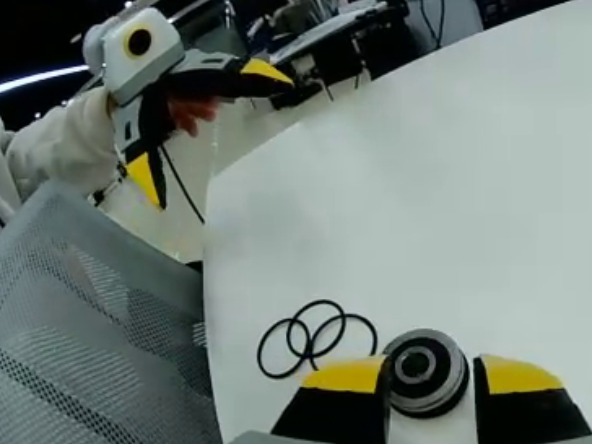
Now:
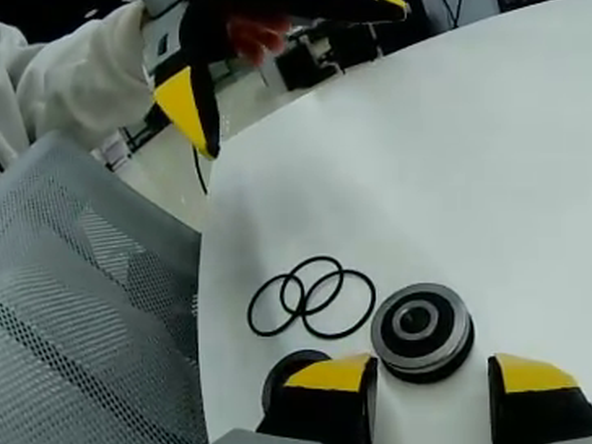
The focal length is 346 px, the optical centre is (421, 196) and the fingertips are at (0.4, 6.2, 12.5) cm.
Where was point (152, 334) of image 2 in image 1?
[165, 377]
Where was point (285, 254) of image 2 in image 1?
[286, 293]
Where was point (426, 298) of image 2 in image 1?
[424, 344]
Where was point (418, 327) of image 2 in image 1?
[418, 371]
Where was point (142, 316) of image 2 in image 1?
[154, 361]
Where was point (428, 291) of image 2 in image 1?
[426, 337]
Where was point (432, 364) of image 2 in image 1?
[432, 403]
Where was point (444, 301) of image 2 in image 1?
[441, 347]
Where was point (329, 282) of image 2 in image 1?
[332, 325]
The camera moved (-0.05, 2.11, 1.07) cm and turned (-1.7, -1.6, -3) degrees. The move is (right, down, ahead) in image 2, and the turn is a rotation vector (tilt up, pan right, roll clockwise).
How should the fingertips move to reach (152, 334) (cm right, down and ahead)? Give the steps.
In image 1: (165, 377)
Lens distortion: too large to triangulate
Estimated depth ≈ 18.2 cm
Right of the camera ≈ -19.9 cm
Down from the camera ≈ 10.2 cm
Offset = (right, down, depth) − fingertips = (-19.9, 10.2, 18.2) − (0.4, 6.2, 12.5) = (-20.3, 4.0, 5.7) cm
Between the fingers? no
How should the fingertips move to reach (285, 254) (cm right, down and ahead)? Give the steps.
In image 1: (286, 293)
Lens distortion: too large to triangulate
Estimated depth ≈ 22.3 cm
Right of the camera ≈ -9.4 cm
Down from the camera ≈ 4.0 cm
Offset = (right, down, depth) − fingertips = (-9.4, 4.0, 22.3) − (0.4, 6.2, 12.5) = (-9.8, -2.2, 9.8) cm
Between the fingers? no
